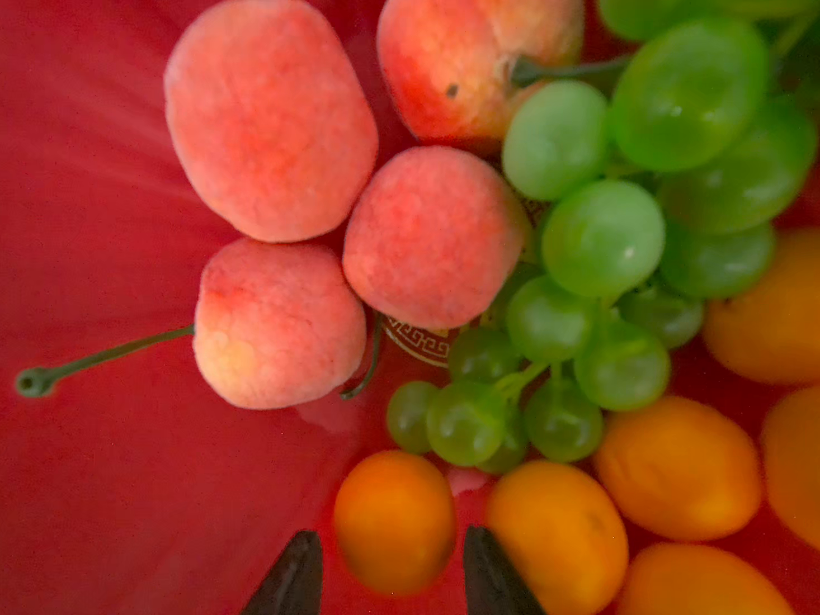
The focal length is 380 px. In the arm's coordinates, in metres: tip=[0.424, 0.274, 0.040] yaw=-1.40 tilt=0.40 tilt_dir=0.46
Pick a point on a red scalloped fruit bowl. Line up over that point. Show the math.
Red scalloped fruit bowl: at (39, 232)
Spot straight below the gripper: (394, 549)
Error right in the picture ≈ -0.087 m
Error up in the picture ≈ 0.073 m
Picture right, in the arm's axes = (cos(yaw), sin(yaw)) = (cos(-1.40), sin(-1.40)) = (0.170, -0.985)
Picture up, in the arm's axes = (-sin(yaw), cos(yaw)) = (0.985, 0.170)
Move = error right · picture right + error up · picture up = -0.087 · (0.170, -0.985) + 0.073 · (0.985, 0.170) = (0.057, 0.098) m
Goal = tip + move = (0.424, 0.274) + (0.057, 0.098) = (0.481, 0.372) m
Length of the move = √(0.057² + 0.098²) = 0.113 m
Lined up before the move (within 0.02 m)? 0.113 ≥ 0.02, so no
